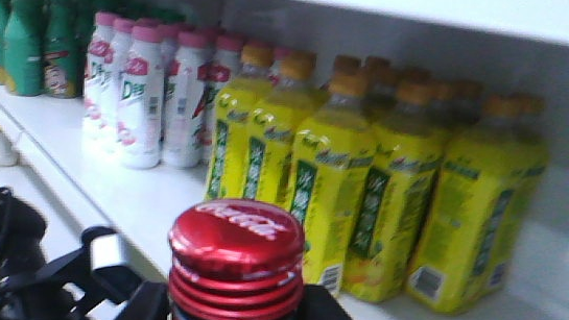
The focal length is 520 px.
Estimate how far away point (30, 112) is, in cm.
97.3
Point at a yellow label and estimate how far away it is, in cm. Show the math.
Pixel: (398, 185)
Opposite edges: (372, 300), (409, 133)
Size in the image = √((409 − 372)² + (300 − 133)²) = 171 px
Physical size ≈ 16.2 cm
Distance from the camera = focal length × physical size / size in the image = 520 × 16.2 / 171 = 49.3 cm
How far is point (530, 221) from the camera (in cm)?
53.0
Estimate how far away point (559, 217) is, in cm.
50.9
